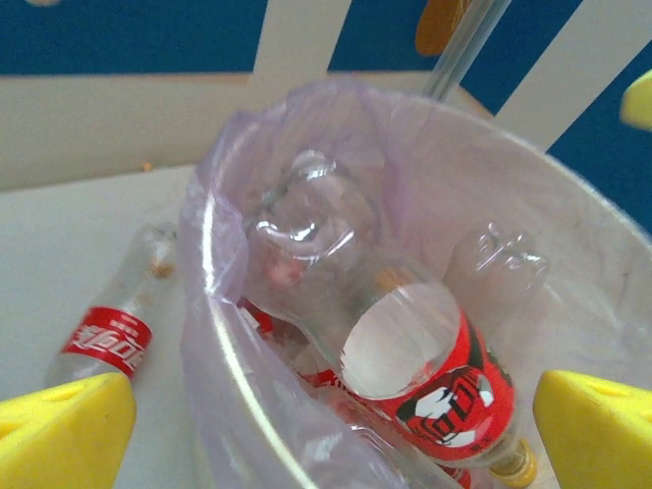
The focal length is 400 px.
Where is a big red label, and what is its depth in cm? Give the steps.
Pixel: (109, 335)
Edges: (77, 326), (144, 351)
Size in pixels = √((144 − 77)² + (351 − 326)²) = 72 px
Physical size ≈ 5.8 cm
Distance = focal length × physical size ÷ size in pixels = 400 × 5.8 ÷ 72 = 32.2 cm
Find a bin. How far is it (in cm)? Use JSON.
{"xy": [444, 172], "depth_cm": 29.1}
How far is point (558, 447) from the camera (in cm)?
8.5
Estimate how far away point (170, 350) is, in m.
0.40
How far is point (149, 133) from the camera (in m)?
0.52
